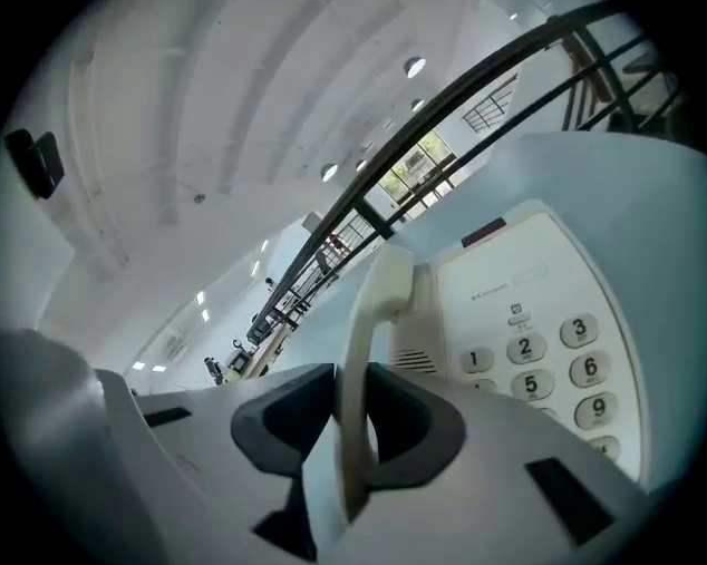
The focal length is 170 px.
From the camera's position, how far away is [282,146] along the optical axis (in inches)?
138.00

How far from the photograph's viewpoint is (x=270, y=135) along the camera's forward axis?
2.926 metres

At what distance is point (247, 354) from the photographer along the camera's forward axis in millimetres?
1777

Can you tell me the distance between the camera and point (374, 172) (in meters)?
0.608

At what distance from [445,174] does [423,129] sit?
18.7cm

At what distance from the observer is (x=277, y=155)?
362.6 cm

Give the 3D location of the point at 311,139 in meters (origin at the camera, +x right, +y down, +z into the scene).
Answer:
(-1.230, -4.178, 3.991)

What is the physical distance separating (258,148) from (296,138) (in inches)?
46.33

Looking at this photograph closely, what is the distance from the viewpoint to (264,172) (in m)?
3.808

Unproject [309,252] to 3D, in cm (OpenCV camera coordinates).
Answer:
(-26.5, -18.1, 98.9)

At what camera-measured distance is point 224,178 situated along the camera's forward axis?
113.34 inches

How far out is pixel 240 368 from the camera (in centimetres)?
155.5

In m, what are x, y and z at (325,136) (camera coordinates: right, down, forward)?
(-0.875, -4.466, 4.165)

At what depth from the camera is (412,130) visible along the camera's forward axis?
1.515 feet
